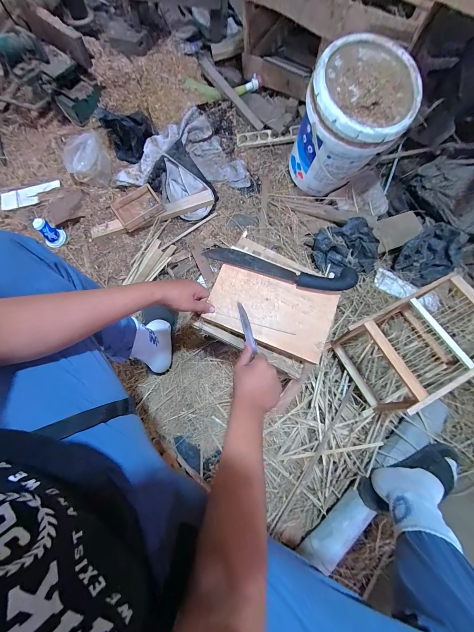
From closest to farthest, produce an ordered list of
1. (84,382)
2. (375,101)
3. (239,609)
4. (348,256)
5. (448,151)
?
(239,609) → (84,382) → (375,101) → (348,256) → (448,151)

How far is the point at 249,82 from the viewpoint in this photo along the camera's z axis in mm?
1030

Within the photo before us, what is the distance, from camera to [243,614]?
0.211m

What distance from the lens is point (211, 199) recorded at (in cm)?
88.9

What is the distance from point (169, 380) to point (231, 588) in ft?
1.933

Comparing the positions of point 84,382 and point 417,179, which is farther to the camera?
point 417,179

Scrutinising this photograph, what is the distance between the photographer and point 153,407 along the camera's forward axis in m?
0.747

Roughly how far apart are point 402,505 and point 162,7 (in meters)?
1.866

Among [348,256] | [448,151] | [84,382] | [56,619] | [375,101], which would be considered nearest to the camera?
[56,619]

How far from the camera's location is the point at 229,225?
0.914 meters

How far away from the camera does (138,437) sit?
417 millimetres

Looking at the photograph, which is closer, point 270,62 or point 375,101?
point 375,101

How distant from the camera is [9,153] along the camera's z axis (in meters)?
0.952

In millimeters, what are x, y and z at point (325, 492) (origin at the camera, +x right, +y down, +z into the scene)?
(240, 478, 671)

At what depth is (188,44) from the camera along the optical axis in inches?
43.21

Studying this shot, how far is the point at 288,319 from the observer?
569 mm

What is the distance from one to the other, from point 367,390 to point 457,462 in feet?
0.911

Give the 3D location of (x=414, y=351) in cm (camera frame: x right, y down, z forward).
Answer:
(55.5, 11.2, 77.3)

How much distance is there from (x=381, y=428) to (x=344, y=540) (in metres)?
0.296

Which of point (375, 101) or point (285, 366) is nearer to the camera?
point (285, 366)

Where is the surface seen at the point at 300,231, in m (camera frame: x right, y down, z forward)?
(0.240, -0.318, 0.931)

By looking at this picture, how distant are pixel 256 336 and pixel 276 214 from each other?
1.949 ft

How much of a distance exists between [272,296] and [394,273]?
56.7 cm
